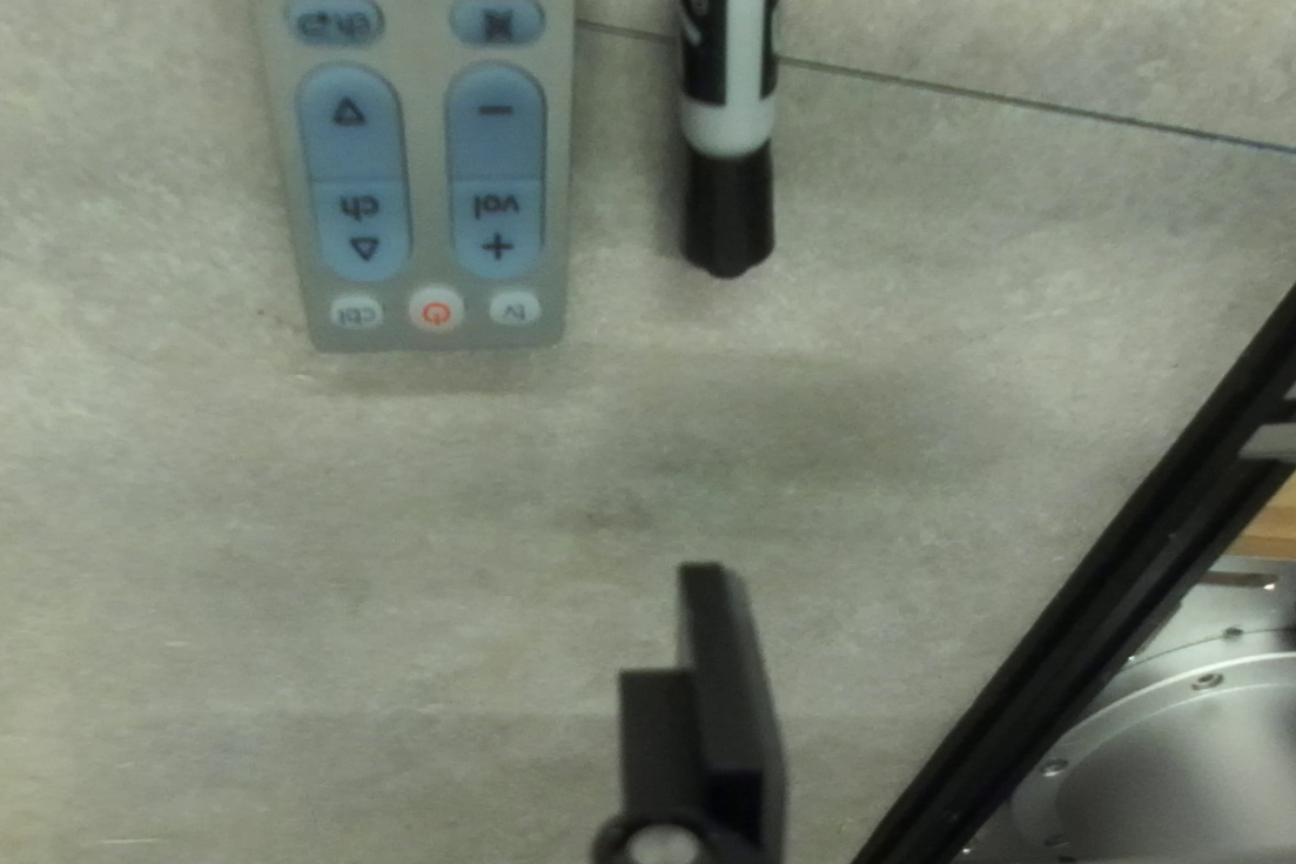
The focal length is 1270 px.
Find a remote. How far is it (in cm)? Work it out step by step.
Pixel: (415, 31)
Opposite edges: (279, 146), (569, 146)
Apparent size = 569 - 279 = 290 px
Real size: about 4.6 cm
Distance from the camera = focal length * real size / apparent size = 1270 * 4.6 / 290 = 20.1 cm
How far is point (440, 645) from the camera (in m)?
0.34
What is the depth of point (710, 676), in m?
0.12
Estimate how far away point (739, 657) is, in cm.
12.5
